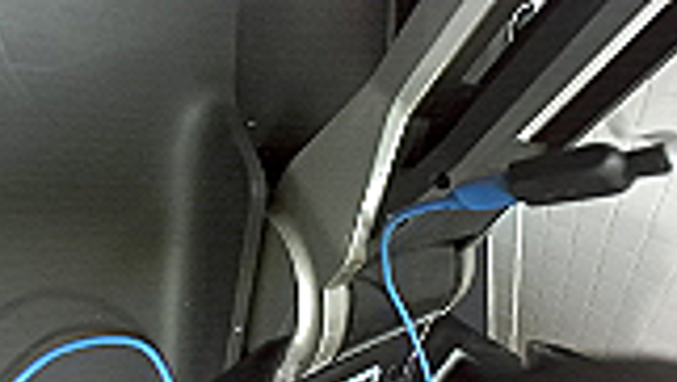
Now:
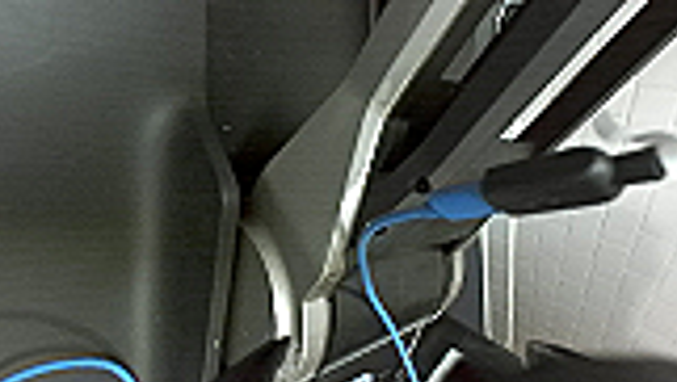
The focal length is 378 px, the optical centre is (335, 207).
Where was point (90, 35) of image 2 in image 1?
[133, 35]
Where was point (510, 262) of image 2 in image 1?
[517, 265]
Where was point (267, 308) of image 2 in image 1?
[291, 294]
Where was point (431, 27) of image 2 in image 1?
[452, 36]
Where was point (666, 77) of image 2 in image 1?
out of view
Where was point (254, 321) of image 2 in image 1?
[276, 307]
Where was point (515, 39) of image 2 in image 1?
[532, 47]
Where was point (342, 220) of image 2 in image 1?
[367, 209]
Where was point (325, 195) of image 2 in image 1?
[350, 186]
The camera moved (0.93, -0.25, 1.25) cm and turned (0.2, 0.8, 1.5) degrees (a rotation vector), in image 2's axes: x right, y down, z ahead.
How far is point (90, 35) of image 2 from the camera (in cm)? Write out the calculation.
Match in image 1: (133, 35)
Lens distortion: small
With the camera's turn undone = (133, 35) rotated by (-0.2, -0.8, -1.5) degrees = (122, 41)
Disparity in x = 122 - 90 = 32 px
Pixels from centre = 122 - 335 = -213 px
Depth = (focal length · move right - pixels from centre · move ahead) / disparity = (378 · 0.93 - (-213) · 1.25) / 32 = (351.54 - (-266.25)) / 32 = 617.79 / 32 = 19.3 cm
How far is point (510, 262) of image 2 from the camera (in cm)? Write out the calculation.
Match in image 1: (517, 265)
Lens distortion: small
With the camera's turn undone = (517, 265) rotated by (-0.2, -0.8, -1.5) degrees = (512, 261)
Disparity in x = 512 - 510 = 2 px, too small to triangulate
Estimated depth ≈ 137.5 cm
